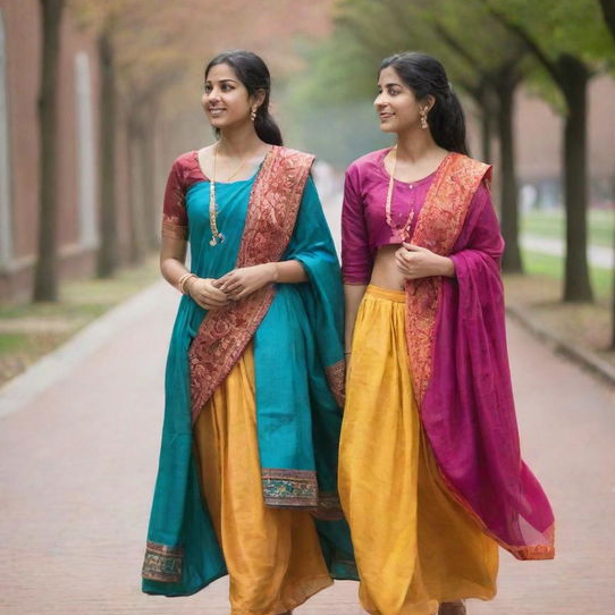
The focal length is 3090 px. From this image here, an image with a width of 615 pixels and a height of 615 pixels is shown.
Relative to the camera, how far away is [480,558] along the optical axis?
10542 millimetres

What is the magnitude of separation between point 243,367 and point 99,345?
838 inches

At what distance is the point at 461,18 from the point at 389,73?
3641 centimetres

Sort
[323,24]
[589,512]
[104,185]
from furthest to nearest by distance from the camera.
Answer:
[323,24], [104,185], [589,512]

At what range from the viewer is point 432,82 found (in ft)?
33.6

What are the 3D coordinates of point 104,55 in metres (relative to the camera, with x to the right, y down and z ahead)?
(-3.56, -4.44, 54.41)

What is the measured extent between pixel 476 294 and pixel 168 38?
173ft

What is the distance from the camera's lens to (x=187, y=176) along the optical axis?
35.0ft

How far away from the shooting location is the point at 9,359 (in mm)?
28530

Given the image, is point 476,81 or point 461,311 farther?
point 476,81

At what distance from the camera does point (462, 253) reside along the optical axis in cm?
1040

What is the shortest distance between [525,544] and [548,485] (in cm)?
657

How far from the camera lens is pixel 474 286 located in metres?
10.3

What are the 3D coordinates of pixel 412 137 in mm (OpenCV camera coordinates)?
(354, -572, 10439)

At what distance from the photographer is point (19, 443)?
19897 mm

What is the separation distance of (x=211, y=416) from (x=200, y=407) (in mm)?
66

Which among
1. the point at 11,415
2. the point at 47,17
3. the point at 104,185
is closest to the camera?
the point at 11,415

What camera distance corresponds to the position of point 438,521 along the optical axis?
10.6 metres

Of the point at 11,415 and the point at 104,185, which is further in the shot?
the point at 104,185

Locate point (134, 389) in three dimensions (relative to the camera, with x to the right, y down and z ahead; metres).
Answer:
(-1.40, 0.66, 24.96)

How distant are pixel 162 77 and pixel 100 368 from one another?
41666 mm

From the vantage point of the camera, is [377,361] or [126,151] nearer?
[377,361]

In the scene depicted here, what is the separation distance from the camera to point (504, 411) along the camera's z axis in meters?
10.4
